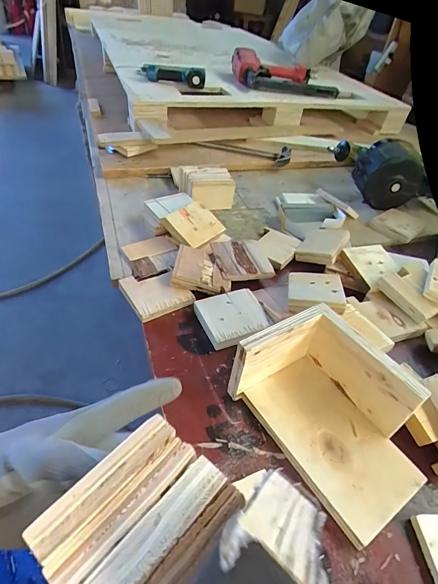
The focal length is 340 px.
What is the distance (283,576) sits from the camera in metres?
0.116

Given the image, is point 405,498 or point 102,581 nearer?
point 102,581

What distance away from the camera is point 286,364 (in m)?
0.420

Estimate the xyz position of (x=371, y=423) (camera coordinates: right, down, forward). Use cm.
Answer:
(17.0, 14.6, 37.7)

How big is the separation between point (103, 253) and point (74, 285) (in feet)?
0.700

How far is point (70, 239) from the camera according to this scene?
185.7 centimetres

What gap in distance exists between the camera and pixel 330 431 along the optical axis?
14.48 inches

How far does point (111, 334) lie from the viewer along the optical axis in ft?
4.081

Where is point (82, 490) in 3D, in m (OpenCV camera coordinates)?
(-0.070, 0.103, 0.175)

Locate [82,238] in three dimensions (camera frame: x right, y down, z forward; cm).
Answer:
(-73.6, -28.7, 182.9)

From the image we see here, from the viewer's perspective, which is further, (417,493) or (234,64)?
(234,64)

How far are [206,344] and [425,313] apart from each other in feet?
1.047

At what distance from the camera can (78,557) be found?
157mm

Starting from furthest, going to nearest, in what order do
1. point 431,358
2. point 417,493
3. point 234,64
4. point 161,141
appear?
point 234,64 > point 161,141 > point 431,358 > point 417,493

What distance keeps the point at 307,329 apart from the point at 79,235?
1710 millimetres

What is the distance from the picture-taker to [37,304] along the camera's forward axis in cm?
130.6

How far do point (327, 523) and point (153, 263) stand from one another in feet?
1.367

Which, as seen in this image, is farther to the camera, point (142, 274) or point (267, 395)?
point (142, 274)

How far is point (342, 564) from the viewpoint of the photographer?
11.54 inches

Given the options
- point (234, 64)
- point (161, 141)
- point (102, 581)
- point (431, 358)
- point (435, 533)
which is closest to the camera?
point (102, 581)

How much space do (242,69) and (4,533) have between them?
49.42 inches

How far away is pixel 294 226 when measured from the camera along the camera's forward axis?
674 millimetres

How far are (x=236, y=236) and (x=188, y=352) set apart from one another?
0.288 m
